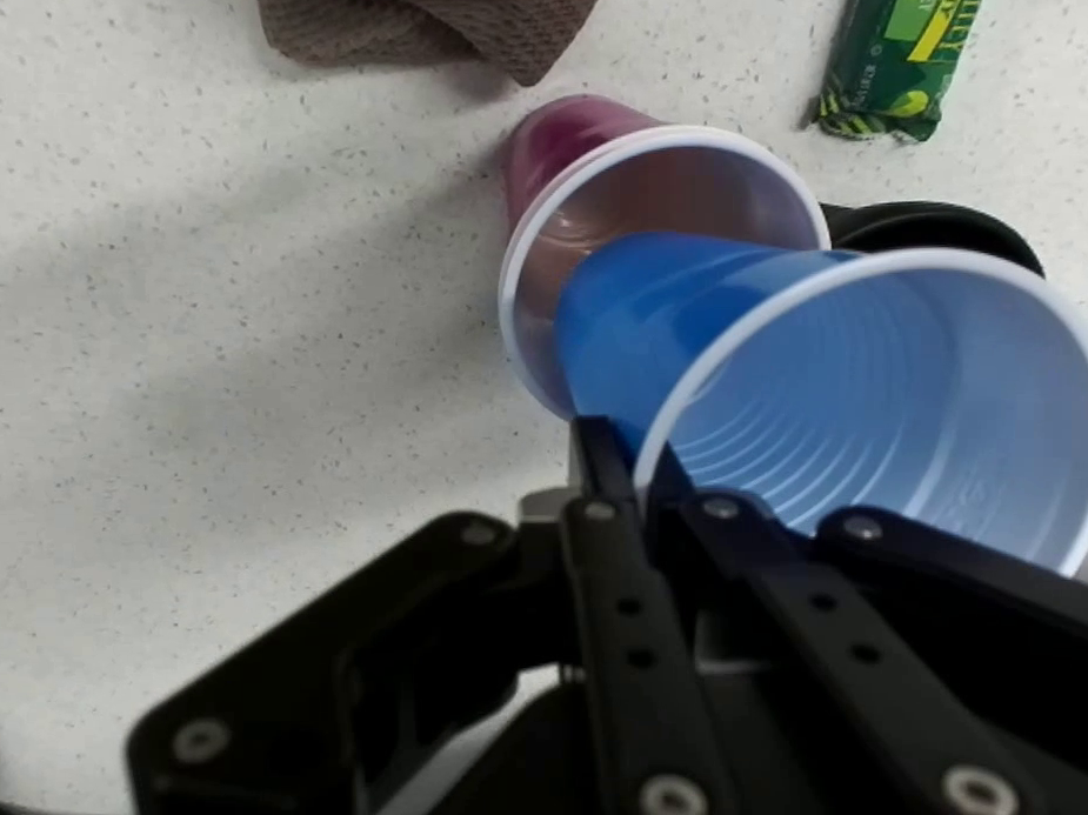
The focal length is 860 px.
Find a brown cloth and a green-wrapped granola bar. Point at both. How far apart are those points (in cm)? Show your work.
Brown cloth: pixel (348, 17), depth ≈ 28.1 cm
Green-wrapped granola bar: pixel (913, 5), depth ≈ 30.3 cm
Difference in the image plane ≈ 19.6 cm
Depth difference = 30.3 - 28.1 = 2.2 cm
Straight-line distance = sqrt(difference in the image plane^2 + depth difference^2) = sqrt(19.6^2 + 2.2^2) = 19.7 cm
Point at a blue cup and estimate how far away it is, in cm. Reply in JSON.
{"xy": [845, 378], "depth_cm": 20.3}
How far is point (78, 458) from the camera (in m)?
0.401
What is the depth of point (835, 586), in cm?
10.3
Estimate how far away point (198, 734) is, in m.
0.087
